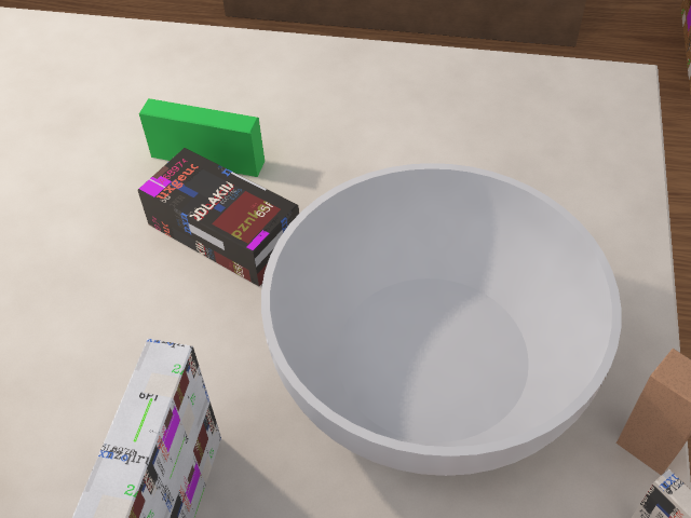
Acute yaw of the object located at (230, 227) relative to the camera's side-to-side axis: 34 degrees
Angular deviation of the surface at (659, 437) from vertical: 0 degrees
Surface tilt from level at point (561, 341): 46 degrees
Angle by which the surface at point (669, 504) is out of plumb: 1 degree
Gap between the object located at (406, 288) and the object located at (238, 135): 4 inches
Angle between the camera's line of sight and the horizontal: 52 degrees
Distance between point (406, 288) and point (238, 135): 6 inches
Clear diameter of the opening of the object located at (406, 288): 7 inches
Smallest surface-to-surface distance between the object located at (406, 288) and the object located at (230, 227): 1 inch
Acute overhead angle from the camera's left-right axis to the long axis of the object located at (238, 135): 15 degrees
